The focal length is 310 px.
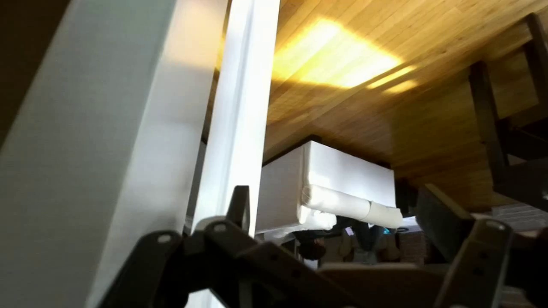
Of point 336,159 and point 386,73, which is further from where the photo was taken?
point 336,159

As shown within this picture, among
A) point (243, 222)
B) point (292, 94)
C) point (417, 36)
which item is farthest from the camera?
point (292, 94)

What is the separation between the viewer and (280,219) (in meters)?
3.17

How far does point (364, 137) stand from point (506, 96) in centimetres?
119.6

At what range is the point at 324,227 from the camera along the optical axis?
306.2 centimetres

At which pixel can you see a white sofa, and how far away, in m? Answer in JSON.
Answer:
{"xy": [350, 170], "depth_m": 3.244}

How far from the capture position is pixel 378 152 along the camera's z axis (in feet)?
11.24

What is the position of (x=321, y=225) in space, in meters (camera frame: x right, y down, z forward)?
(0.437, 0.668, 3.036)

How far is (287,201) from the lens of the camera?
3.15 meters

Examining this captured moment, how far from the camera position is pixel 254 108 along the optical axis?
1.07 metres

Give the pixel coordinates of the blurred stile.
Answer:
(86, 149)

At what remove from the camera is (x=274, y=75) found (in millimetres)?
2315

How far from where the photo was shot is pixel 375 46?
76.15 inches

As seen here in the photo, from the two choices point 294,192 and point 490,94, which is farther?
point 294,192

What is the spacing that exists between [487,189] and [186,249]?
4.71 meters

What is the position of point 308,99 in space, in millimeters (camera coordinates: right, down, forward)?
(263, -472, 2584)

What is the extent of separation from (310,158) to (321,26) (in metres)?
1.47

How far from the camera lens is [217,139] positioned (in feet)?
3.42

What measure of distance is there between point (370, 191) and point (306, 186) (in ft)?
2.54

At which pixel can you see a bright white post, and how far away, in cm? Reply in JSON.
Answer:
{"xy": [240, 107], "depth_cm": 104.1}
